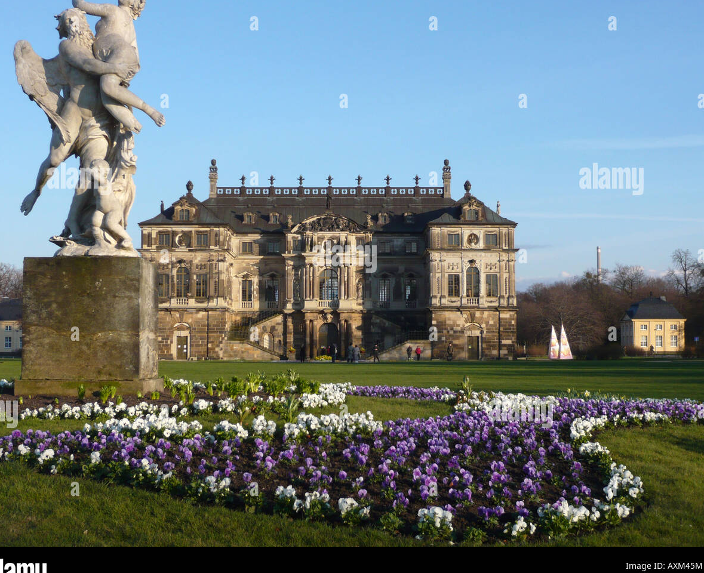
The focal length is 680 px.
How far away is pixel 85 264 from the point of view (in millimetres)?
9856

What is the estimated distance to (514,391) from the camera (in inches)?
659

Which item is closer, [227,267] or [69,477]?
[69,477]

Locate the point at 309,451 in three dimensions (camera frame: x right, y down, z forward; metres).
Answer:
(-0.48, 1.88, 7.76)

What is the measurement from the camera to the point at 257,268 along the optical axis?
64.5 m

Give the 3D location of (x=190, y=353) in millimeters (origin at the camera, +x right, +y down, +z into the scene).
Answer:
(-14196, 5841, 59738)

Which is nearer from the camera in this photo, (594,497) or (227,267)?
(594,497)

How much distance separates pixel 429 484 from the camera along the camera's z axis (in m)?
6.59

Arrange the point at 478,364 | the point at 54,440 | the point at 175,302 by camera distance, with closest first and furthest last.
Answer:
the point at 54,440 < the point at 478,364 < the point at 175,302

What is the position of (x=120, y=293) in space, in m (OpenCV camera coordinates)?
(-3.36, 0.10, 9.85)

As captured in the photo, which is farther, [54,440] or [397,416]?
[397,416]

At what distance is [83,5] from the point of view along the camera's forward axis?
10.5m

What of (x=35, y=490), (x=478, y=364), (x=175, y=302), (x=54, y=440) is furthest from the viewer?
(x=175, y=302)

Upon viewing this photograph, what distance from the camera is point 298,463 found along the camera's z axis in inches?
286

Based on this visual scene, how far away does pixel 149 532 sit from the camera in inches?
215

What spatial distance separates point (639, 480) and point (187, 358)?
2191 inches

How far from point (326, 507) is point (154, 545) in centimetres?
153

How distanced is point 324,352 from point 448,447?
5188cm

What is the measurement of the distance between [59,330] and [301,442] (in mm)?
4186

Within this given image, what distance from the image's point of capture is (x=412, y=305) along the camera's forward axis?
63946 millimetres

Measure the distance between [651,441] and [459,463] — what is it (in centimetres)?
351

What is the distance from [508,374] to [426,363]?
1609 cm

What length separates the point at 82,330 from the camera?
9.80m
